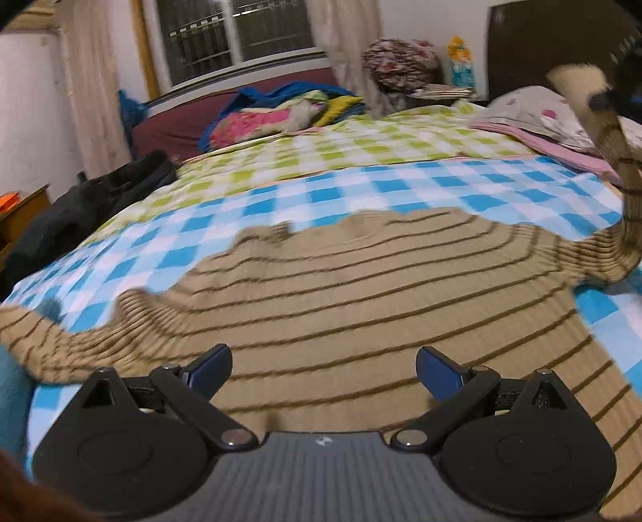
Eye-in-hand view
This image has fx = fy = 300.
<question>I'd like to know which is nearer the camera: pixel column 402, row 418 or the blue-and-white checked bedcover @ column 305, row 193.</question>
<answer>The nearer to the camera, of pixel column 402, row 418 and the blue-and-white checked bedcover @ column 305, row 193, is pixel column 402, row 418.</answer>
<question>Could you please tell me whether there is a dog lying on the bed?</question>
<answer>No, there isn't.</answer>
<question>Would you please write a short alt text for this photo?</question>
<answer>A gripper reaches toward a striped knit top spread out on a bed in a bedroom.</answer>
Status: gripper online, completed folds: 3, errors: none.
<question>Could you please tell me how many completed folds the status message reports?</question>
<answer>The status message reports 3 completed folds.</answer>
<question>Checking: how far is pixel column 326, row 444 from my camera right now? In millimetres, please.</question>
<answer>The distance from the camera to pixel column 326, row 444 is 58 mm.</answer>
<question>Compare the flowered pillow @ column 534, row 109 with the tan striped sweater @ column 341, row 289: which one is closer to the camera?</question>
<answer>Between the flowered pillow @ column 534, row 109 and the tan striped sweater @ column 341, row 289, the one more in the foreground is the tan striped sweater.</answer>
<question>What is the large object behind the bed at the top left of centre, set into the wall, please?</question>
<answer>A window with bars.</answer>
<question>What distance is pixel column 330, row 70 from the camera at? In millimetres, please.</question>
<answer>Pixel column 330, row 70 has a depth from the camera of 1782 mm.</answer>
